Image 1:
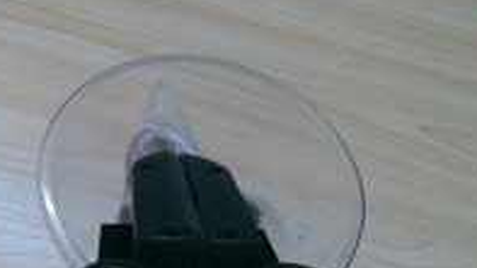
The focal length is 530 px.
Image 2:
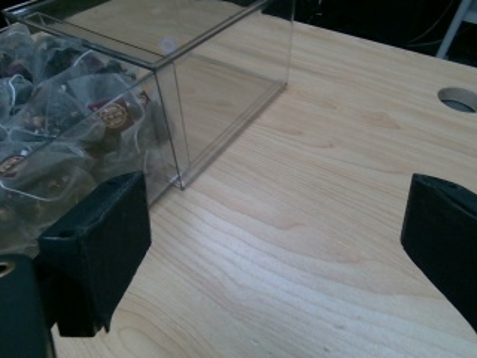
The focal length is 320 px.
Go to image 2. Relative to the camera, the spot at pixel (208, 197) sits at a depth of 0.263 meters.
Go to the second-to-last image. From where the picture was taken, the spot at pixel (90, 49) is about 0.256 meters away.
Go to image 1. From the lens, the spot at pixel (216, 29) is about 0.285 meters away.
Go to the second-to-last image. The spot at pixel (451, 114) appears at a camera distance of 0.287 meters.
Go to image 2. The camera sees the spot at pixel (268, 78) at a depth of 0.320 meters.
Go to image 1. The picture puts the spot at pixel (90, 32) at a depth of 0.263 meters.
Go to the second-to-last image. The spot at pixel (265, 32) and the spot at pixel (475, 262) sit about 0.147 meters from each other.
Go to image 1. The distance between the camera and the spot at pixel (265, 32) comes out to 0.292 meters.
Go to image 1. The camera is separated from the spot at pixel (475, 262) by 0.237 meters.
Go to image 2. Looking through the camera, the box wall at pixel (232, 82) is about 0.266 meters away.
